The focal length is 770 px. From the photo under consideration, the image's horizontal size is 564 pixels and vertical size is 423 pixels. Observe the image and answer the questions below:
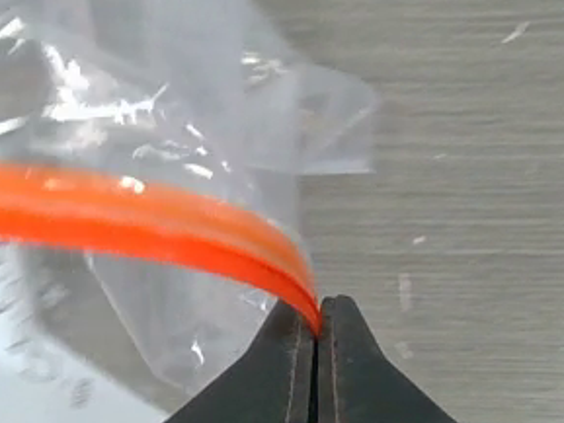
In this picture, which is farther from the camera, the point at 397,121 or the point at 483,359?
the point at 397,121

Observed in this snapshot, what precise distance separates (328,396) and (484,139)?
0.285 meters

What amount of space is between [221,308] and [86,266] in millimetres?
72

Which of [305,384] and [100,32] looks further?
[100,32]

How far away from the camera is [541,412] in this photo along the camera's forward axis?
1.084ft

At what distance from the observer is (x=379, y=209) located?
14.26 inches

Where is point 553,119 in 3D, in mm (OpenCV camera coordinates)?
(128, -43, 355)

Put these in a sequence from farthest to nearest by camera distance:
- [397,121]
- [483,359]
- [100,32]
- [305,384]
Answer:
[100,32] > [397,121] > [483,359] > [305,384]

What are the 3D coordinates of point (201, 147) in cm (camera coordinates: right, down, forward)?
(-3.9, -3.2, 38.1)

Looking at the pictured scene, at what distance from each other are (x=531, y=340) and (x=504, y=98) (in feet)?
0.376

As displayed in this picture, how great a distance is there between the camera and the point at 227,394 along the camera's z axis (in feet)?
0.309

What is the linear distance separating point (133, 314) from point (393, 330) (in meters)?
0.125

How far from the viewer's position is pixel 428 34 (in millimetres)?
375

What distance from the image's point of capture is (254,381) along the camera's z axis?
98 mm

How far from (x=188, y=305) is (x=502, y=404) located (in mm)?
153

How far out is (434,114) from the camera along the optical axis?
1.203 feet

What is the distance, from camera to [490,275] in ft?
1.136

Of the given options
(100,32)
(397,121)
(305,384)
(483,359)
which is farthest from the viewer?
(100,32)

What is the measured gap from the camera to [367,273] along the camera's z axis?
0.357 metres

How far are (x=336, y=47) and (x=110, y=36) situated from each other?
0.117 meters

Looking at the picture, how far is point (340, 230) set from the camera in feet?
1.193

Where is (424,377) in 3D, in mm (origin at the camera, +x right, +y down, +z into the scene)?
(65, 75, 343)

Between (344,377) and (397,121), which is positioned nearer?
(344,377)
